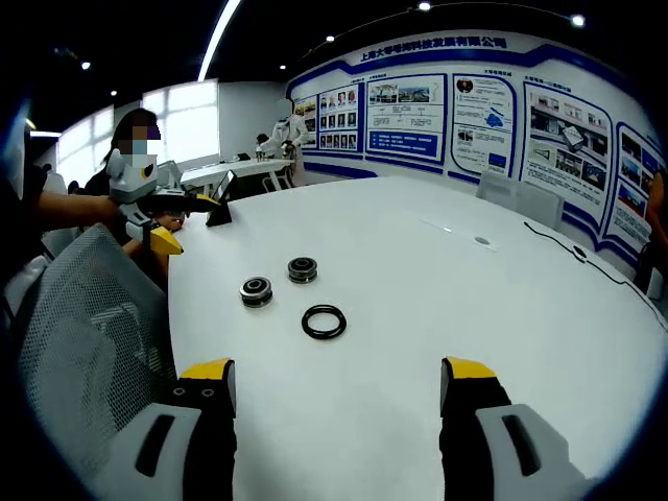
How far into the scene is point [400, 123], counting from the camera?
214 centimeters

Could you estimate how far the white counter seen at [438, 282] is from the camera?
31 centimeters

So how far away from us is point [409, 176] in this picture?
236 centimeters

